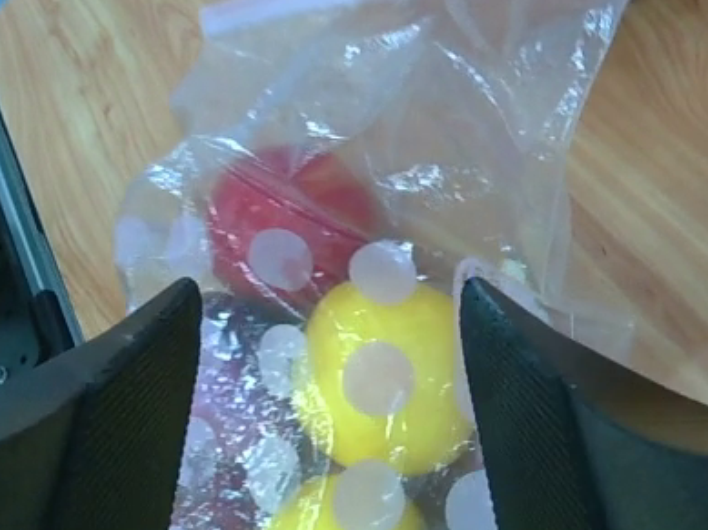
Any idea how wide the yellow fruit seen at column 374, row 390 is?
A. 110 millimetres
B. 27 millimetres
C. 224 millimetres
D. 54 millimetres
D.
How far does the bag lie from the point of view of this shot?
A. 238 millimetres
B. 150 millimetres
A.
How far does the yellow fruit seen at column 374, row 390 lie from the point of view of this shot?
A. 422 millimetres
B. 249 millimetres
B.
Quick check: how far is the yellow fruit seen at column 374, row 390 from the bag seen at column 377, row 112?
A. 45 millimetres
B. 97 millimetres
B.
